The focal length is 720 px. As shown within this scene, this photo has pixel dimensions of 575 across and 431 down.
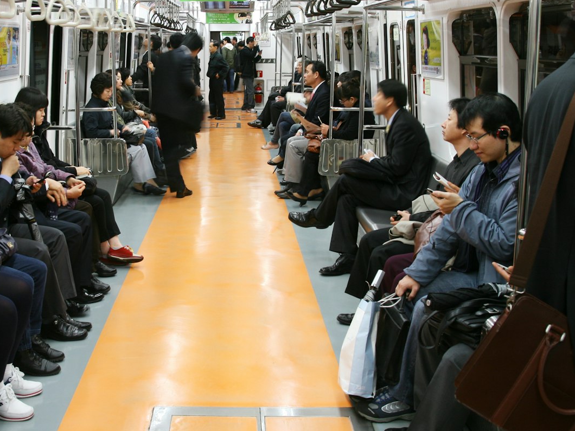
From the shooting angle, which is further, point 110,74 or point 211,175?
point 211,175

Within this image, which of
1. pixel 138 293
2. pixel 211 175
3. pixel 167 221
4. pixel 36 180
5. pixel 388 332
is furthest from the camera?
pixel 211 175

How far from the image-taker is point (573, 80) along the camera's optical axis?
6.36 ft

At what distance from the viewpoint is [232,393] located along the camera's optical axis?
390 cm

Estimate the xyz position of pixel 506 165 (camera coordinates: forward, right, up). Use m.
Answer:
(3.41, 1.01, 0.24)

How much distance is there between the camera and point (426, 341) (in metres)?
3.22

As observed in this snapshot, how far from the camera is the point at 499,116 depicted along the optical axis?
11.1 feet

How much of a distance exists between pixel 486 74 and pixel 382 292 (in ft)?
7.60

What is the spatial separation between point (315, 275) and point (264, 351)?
1562 mm

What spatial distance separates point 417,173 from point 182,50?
9.25 ft

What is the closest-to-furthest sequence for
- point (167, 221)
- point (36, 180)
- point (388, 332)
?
point (388, 332)
point (36, 180)
point (167, 221)

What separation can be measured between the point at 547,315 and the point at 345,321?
298 centimetres

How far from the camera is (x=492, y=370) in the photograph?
2.03m

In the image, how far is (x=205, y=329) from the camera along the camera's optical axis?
4751 millimetres

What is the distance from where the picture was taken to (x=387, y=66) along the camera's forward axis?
8.64 metres

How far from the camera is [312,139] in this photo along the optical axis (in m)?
8.14

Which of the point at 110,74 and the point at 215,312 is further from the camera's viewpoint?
the point at 110,74

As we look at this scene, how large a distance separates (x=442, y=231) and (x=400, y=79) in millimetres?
5001

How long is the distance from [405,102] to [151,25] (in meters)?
7.46

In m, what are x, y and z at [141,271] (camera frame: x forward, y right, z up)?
(5.91, -1.22, -0.46)

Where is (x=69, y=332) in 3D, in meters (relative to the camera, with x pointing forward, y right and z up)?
(4.46, -1.37, -0.74)

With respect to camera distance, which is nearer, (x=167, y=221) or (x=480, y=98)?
(x=480, y=98)

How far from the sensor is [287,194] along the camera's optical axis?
8.71 m
